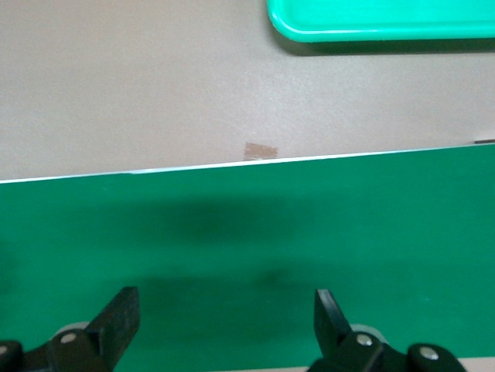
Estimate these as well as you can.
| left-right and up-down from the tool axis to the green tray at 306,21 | right 2 inches / up 7 inches |
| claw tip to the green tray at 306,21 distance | 9 inches |
